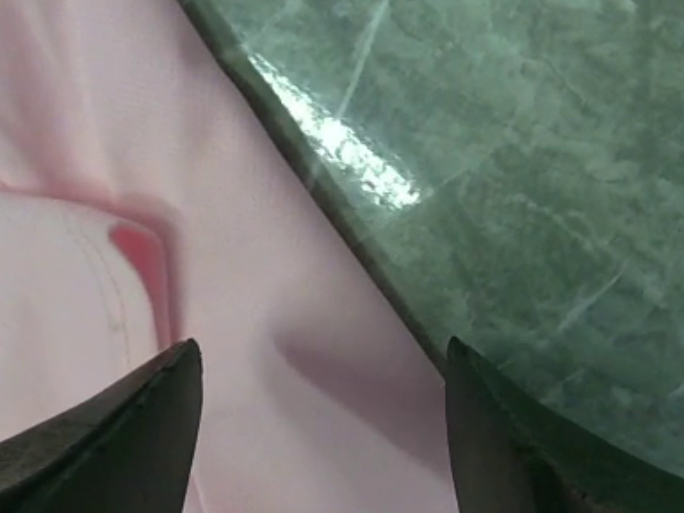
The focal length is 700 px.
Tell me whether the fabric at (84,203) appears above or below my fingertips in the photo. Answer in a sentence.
The fabric at (84,203) appears above the fingertips in the photo.
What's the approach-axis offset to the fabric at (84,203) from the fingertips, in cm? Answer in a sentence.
The along-axis distance from the fingertips to the fabric at (84,203) works out to 4.7 centimetres.
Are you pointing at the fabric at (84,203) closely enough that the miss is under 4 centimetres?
no
